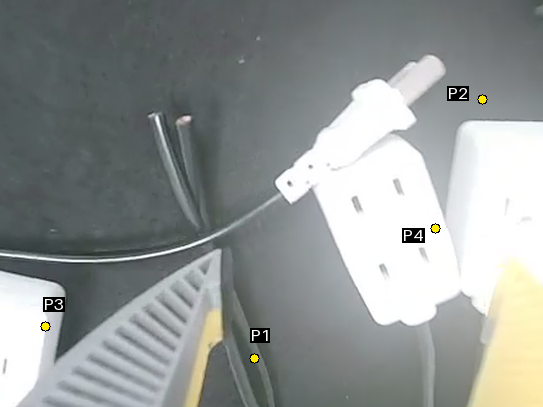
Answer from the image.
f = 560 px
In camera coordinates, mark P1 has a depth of 17.9 centimeters.
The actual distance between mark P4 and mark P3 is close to 10.9 centimeters.
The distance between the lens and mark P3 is 15.2 centimeters.
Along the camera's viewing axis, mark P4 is 15.2 centimeters out.
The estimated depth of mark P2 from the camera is 16.3 centimeters.
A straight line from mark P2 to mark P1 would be 10.5 centimeters long.
